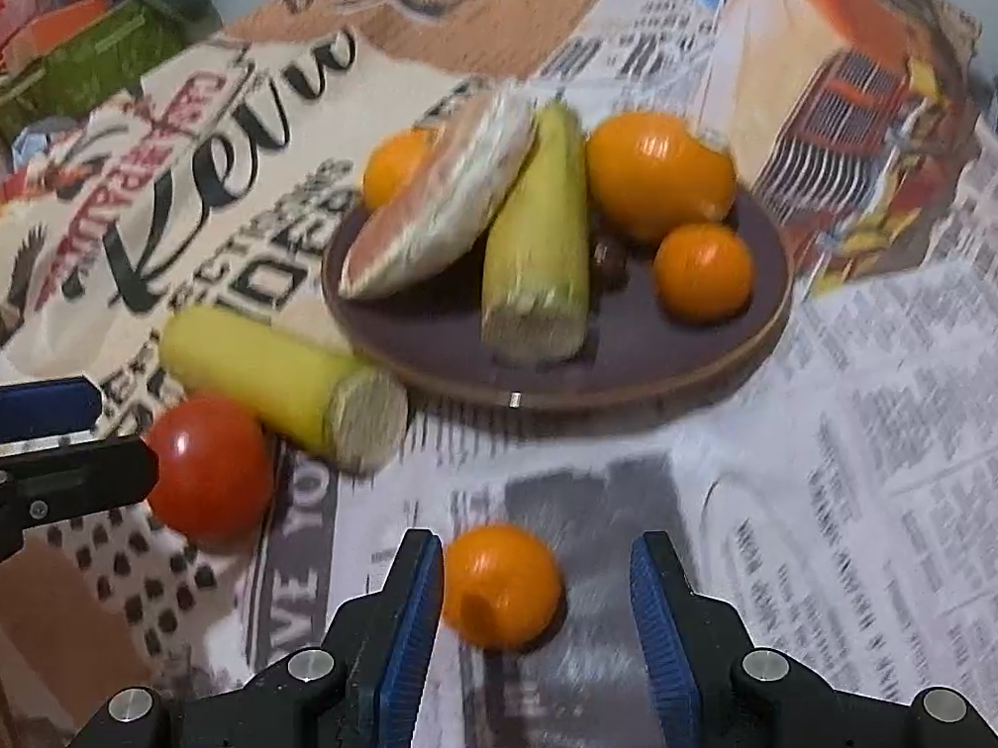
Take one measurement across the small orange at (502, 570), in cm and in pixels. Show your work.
Real size ~ 3.4 cm
Edges: (500, 648), (504, 523)
Size in pixels = sqrt((504 - 500)**2 + (648 - 523)**2) = 125 px
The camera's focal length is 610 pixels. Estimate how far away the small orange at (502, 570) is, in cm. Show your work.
Depth = focal length * real size / size in pixels = 610 * 3.4 / 125 = 16.6 cm
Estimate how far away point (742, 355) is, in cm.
19.7
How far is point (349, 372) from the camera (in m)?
0.19
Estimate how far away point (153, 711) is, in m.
0.06
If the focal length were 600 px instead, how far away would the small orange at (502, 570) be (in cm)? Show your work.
Depth = focal length * real size / size in pixels = 600 * 3.4 / 125 = 16.3 cm
